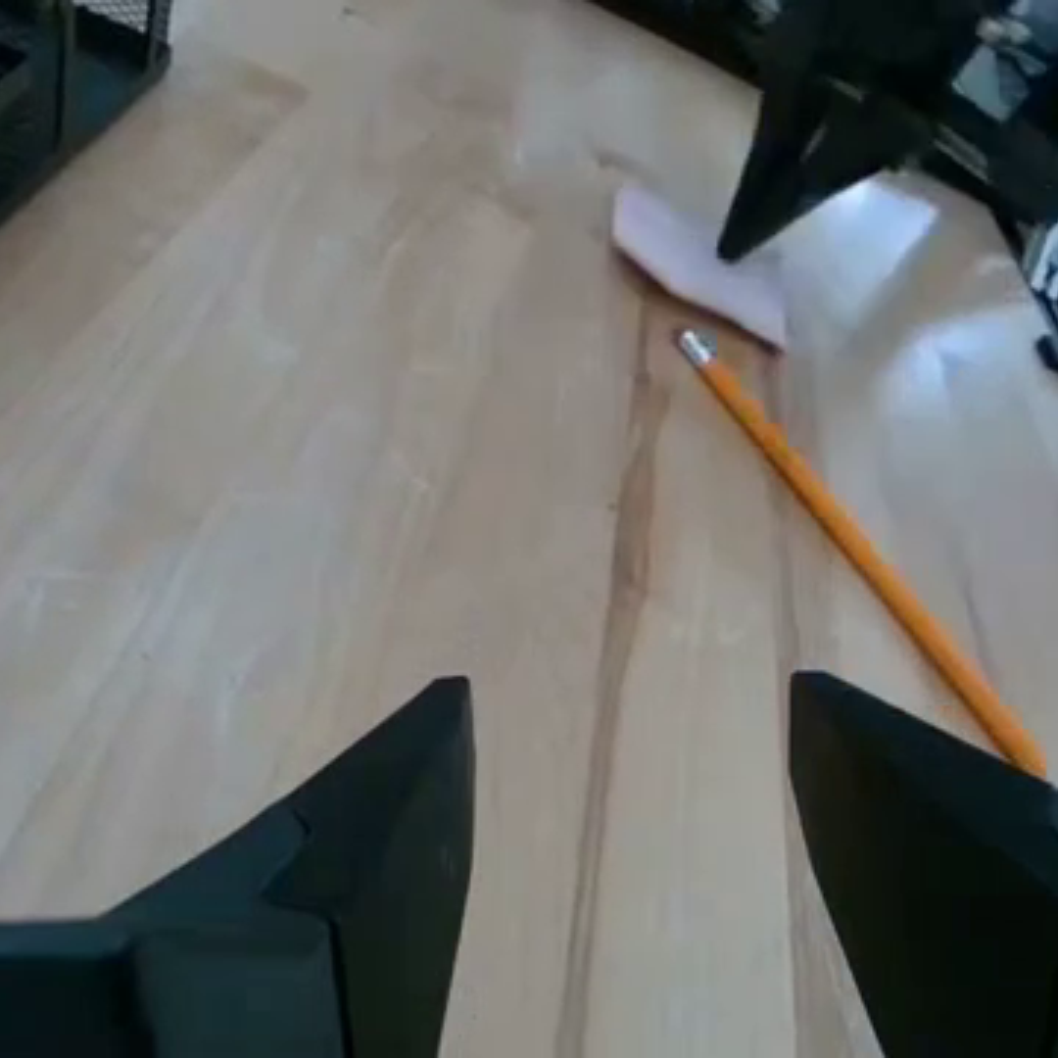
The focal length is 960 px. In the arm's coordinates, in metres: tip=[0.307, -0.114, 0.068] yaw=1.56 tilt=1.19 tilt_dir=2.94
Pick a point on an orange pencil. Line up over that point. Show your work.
Orange pencil: pixel (930, 636)
Spot straight below the gripper: (406, 944)
Gap right in the picture ≈ 0.140 m
Gap up in the picture ≈ 0.107 m
Picture right, in the arm's axes = (cos(yaw), sin(yaw)) = (cos(1.56), sin(1.56)) = (0.011, 1.000)
Picture up, in the arm's axes = (-sin(yaw), cos(yaw)) = (-1.000, 0.011)
Move = gap right · picture right + gap up · picture up = 0.140 · (0.011, 1.000) + 0.107 · (-1.000, 0.011) = (-0.105, 0.141) m
Goal = tip + move = (0.307, -0.114) + (-0.105, 0.141) = (0.202, 0.027) m
Length of the move = √((-0.105)² + 0.141²) = 0.176 m
Lined up before the move (within 0.02 m)? 0.176 ≥ 0.02, so no
